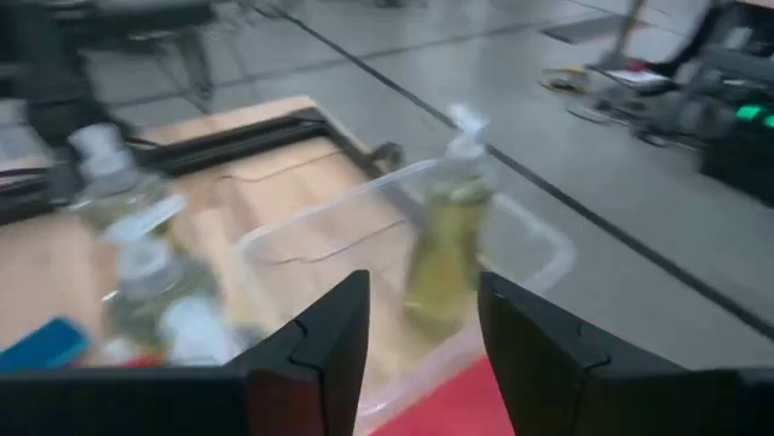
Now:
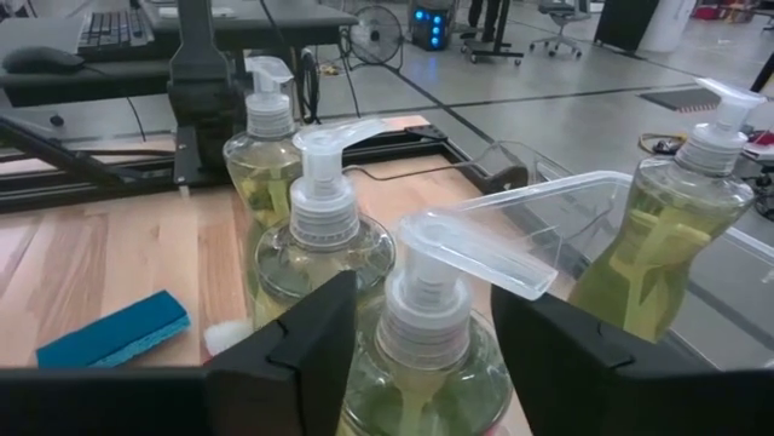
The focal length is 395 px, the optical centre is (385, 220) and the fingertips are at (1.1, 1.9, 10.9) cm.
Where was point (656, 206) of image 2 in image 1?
[442, 203]
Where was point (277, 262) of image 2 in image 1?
[122, 311]
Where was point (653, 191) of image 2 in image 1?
[438, 195]
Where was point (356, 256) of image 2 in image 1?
[185, 289]
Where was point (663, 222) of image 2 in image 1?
[449, 211]
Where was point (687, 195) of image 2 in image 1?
[458, 194]
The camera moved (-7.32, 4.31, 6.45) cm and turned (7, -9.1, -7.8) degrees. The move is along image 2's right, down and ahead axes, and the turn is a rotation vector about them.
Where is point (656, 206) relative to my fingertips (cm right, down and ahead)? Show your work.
Same point in image 1: (442, 203)
Lens distortion: small
Corrected for the turn = (442, 203) rotated by (-7, 9.1, 7.8) degrees = (507, 264)
Disparity in x = 507 - 656 = -149 px
Pixels from centre = 507 - 385 = 122 px
Depth = (focal length · move right - pixels from centre · move ahead) / disparity = (395 · (-7.32) - 122 · 6.45) / (-149) = (-2891.4 - 786.9) / (-149) = -3678.3 / (-149) = 24.7 cm
Right of the camera ≈ 17.2 cm
Down from the camera ≈ -0.9 cm
Offset = (right, down, depth) - fingertips = (17.2, -0.9, 24.7) - (1.1, 1.9, 10.9) = (16.1, -2.8, 13.8) cm
Between the fingers? no
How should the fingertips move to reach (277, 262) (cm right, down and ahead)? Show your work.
Same point in image 1: (122, 311)
Lens distortion: small
Corrected for the turn = (122, 311) rotated by (-7, 9.1, 7.8) degrees = (186, 322)
Disparity in x = 186 - 277 = -91 px
Pixels from centre = 186 - 385 = -199 px
Depth = (focal length · move right - pixels from centre · move ahead) / disparity = (395 · (-7.32) - (-199) · 6.45) / (-91) = (-2891.4 - (-1283.55)) / (-91) = -1607.85 / (-91) = 17.7 cm
Right of the camera = (x - centre x) · depth / focal length = (277 - 385) · 17.7 / 395 = -4.8 cm
Down from the camera = (y - centre y) · depth / focal length = (262 - 220) · 17.7 / 395 = 1.9 cm
Offset = (right, down, depth) - fingertips = (-4.8, 1.9, 17.7) - (1.1, 1.9, 10.9) = (-5.9, 0.0, 6.8) cm
Between the fingers? no
